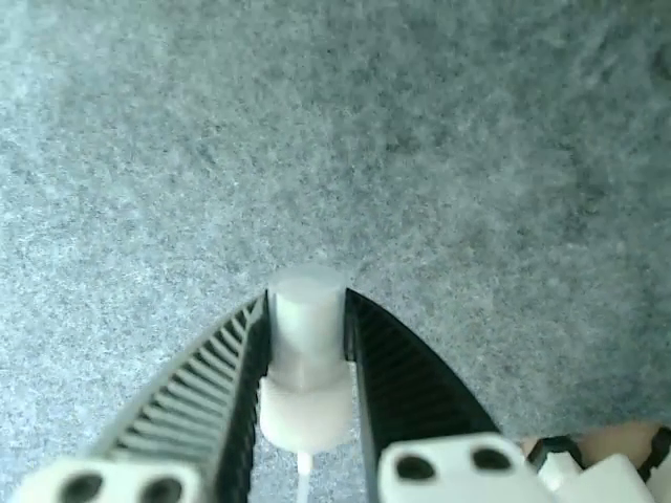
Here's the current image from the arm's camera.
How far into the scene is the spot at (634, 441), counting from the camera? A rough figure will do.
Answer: ~23 cm
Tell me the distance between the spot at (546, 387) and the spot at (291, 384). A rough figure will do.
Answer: ~15 cm
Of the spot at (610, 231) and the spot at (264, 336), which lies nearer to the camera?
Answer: the spot at (264, 336)
